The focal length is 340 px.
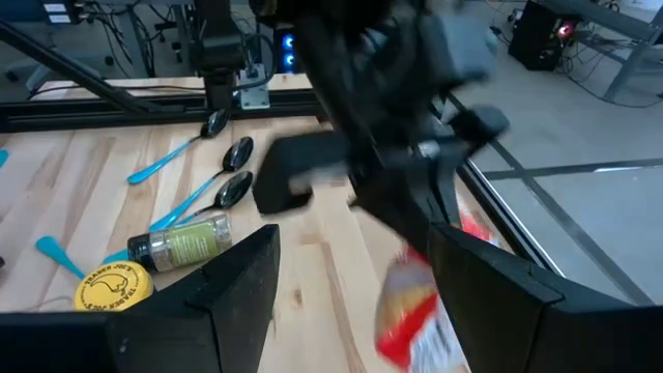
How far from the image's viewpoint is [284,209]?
0.18m

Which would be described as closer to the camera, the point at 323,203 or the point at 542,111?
the point at 323,203

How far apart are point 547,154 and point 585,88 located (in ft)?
4.19

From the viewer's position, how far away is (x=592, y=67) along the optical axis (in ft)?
9.63

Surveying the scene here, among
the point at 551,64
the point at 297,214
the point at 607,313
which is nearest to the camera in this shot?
the point at 607,313

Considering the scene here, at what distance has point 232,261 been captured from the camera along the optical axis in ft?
0.26

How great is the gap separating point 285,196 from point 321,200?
311mm

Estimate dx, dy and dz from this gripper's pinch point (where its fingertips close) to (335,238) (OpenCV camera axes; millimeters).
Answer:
(-3, 49, 317)

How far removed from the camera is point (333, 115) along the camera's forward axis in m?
0.22

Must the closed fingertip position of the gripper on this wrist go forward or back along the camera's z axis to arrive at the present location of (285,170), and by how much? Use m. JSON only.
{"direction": "forward", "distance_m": 0.047}

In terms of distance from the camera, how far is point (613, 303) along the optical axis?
2.47 inches

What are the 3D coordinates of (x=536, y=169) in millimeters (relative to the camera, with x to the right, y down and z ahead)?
(1212, -90, 1961)

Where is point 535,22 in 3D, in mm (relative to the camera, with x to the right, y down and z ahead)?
(1846, -1455, 2991)

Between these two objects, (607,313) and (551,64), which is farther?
(551,64)

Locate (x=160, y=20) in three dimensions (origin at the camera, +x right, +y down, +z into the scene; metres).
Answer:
(-1.276, -1.243, 2.528)

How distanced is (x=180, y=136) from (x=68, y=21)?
134.3 centimetres

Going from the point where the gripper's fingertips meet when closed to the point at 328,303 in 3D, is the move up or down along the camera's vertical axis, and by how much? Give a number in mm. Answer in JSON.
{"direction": "down", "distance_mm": 108}

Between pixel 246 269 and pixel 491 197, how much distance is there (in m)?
0.47

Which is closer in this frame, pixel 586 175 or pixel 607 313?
pixel 607 313

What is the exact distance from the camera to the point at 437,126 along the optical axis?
224 millimetres

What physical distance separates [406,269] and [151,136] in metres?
0.52

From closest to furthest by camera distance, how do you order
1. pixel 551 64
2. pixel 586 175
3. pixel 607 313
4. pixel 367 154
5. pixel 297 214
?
1. pixel 607 313
2. pixel 367 154
3. pixel 297 214
4. pixel 586 175
5. pixel 551 64

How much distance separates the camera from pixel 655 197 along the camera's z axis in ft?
6.02

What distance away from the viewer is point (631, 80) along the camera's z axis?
2859mm

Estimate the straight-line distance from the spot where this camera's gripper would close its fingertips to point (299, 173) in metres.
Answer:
0.06

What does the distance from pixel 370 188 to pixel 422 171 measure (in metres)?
0.03

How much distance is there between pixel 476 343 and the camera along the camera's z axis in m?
0.09
